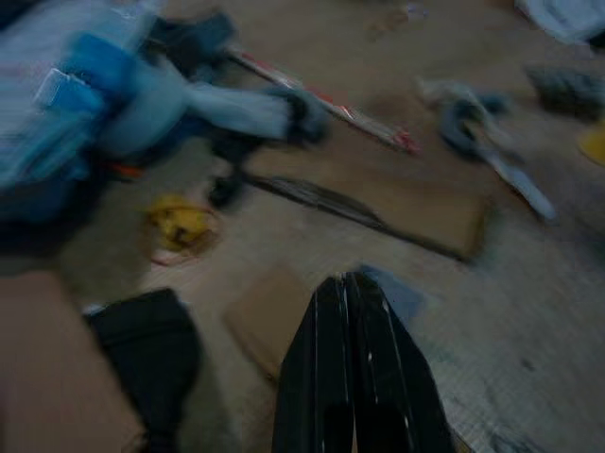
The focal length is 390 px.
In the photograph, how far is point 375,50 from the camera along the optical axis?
34.9cm

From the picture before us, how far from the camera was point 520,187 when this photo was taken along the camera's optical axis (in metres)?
0.23

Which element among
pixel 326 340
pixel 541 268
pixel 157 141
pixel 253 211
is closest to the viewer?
pixel 326 340

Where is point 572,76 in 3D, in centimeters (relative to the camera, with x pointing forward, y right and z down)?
(26.7, 17.8, -10.3)

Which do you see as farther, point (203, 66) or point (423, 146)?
point (203, 66)

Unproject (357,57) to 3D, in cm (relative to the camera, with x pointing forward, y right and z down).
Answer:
(34.4, 4.2, -15.1)

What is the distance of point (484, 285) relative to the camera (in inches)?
7.85

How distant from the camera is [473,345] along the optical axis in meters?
0.18

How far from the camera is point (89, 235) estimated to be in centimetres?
23.8

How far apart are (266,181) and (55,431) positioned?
0.539 ft

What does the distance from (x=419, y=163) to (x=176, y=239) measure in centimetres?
15.9

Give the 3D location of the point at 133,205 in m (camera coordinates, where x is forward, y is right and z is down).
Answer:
(0.251, -0.114, -0.015)

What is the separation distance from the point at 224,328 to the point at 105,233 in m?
0.10

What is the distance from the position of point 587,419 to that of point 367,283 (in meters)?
0.13

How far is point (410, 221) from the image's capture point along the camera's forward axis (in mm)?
224

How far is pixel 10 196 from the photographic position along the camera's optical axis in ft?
0.67

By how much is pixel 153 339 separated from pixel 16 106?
0.16 m

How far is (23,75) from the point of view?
0.24 meters

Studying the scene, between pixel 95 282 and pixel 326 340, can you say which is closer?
pixel 326 340

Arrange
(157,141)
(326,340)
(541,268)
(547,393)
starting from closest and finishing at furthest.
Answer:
(326,340) → (547,393) → (541,268) → (157,141)

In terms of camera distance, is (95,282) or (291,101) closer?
(95,282)

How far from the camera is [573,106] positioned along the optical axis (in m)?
0.27

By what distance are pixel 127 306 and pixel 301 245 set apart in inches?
3.76
